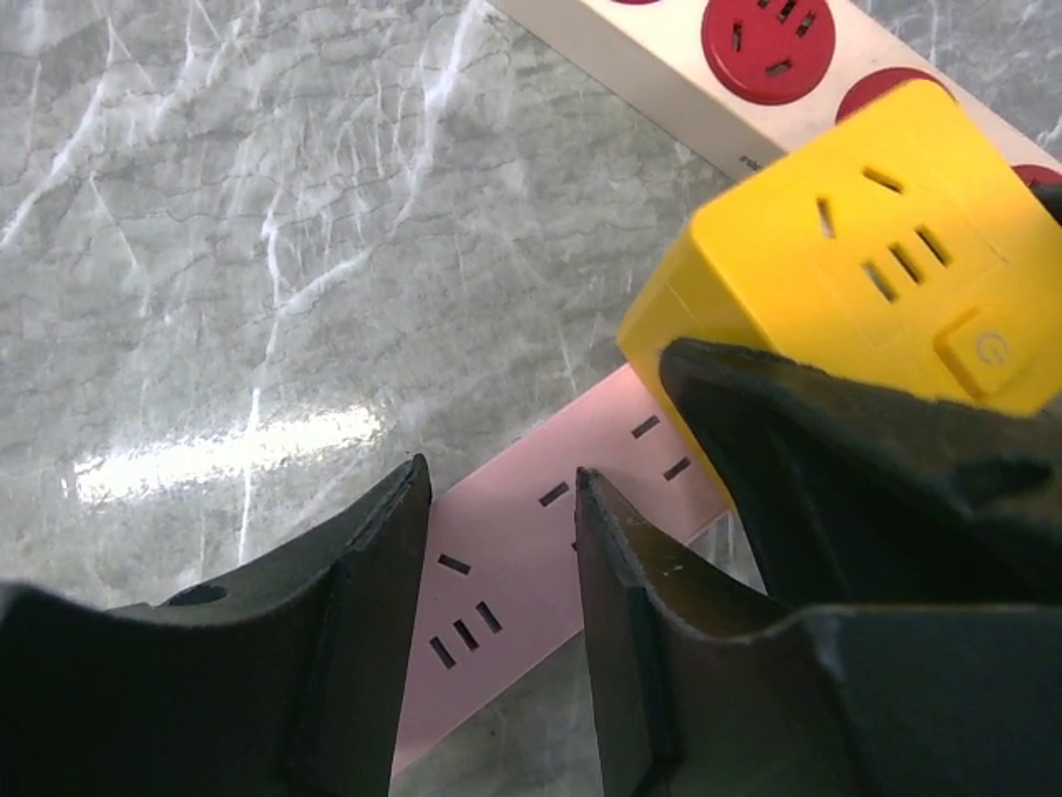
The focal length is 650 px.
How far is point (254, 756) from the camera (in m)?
0.062
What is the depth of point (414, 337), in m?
0.182
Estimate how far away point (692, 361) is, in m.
0.117
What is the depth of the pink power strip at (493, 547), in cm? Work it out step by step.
Physical span ≈ 4.5 cm
Endpoints: (450, 491), (566, 639)
Apparent span = √((566 - 450)² + (639 - 491)²) = 188 px
Distance = focal length · physical span / apparent span = 650 · 4.5 / 188 = 15.6 cm
